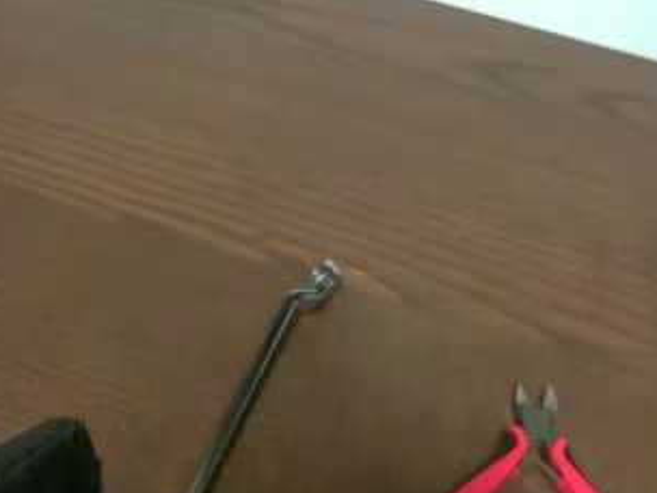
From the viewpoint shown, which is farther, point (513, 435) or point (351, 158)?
point (351, 158)

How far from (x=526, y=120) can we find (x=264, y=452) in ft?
0.961

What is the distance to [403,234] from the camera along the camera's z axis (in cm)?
36.3

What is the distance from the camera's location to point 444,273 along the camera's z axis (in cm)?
34.5

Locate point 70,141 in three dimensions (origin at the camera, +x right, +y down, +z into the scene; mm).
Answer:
(-134, -56, 393)

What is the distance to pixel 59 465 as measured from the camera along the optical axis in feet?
0.310

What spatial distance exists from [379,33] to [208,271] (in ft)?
0.895

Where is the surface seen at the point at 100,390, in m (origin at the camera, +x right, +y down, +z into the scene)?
(-0.085, 0.054, 0.285)

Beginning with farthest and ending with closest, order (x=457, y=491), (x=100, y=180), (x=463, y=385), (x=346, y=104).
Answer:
1. (x=346, y=104)
2. (x=100, y=180)
3. (x=463, y=385)
4. (x=457, y=491)

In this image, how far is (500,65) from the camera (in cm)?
50.9

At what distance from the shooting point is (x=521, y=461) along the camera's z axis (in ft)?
0.865

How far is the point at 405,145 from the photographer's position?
0.420 metres

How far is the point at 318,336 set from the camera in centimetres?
31.2

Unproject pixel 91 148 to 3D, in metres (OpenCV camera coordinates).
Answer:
(-0.122, -0.052, 0.392)

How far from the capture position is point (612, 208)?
15.54 inches

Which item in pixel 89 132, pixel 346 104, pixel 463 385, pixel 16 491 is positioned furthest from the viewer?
pixel 346 104

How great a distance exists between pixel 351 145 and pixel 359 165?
1.8 cm

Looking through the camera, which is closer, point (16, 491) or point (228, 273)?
point (16, 491)

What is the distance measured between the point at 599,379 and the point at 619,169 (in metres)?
0.175

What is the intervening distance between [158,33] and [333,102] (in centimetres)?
13.4

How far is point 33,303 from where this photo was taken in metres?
0.312

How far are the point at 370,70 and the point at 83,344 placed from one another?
27.5 cm
